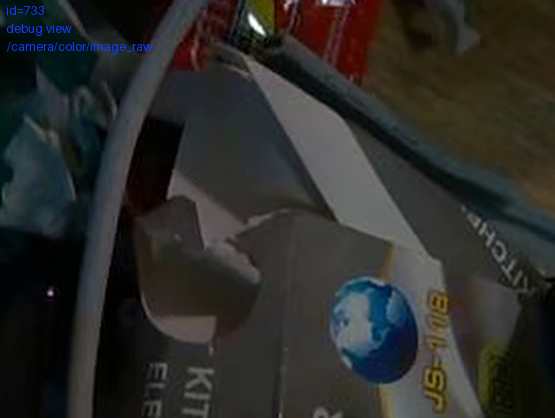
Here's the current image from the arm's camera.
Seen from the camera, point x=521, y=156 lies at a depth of 129 mm.
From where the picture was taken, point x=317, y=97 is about 111 mm away.
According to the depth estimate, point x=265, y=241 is 96 mm from the camera.
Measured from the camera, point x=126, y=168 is 90 mm away.
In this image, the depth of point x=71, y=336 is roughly 101 mm.
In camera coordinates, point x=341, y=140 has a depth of 106 mm.
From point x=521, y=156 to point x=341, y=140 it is 38 mm.
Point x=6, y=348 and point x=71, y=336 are 14 mm apart.
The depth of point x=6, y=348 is 88 mm.
